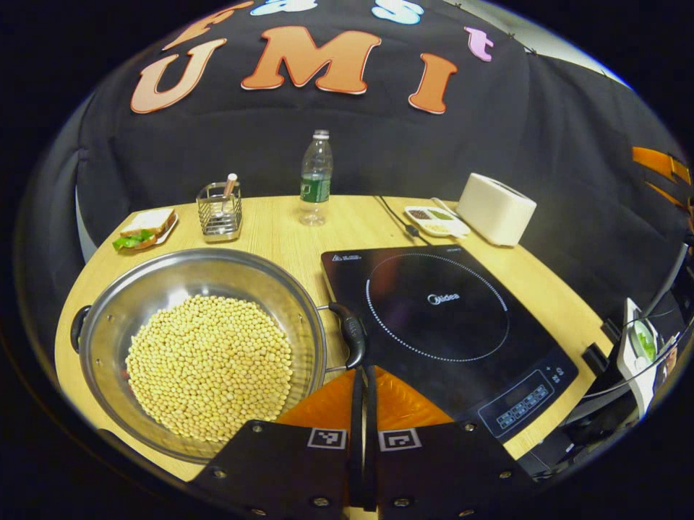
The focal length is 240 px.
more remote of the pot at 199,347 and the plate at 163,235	the plate
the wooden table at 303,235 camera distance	44.4 centimeters
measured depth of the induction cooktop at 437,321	22.6 centimeters
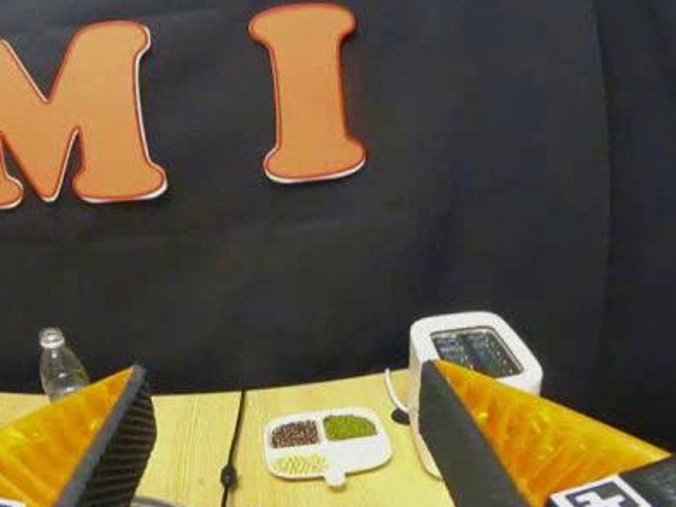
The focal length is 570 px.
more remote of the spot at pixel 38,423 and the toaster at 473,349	the toaster at 473,349
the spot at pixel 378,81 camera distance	79.2 centimeters
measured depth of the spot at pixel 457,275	89.9 centimeters
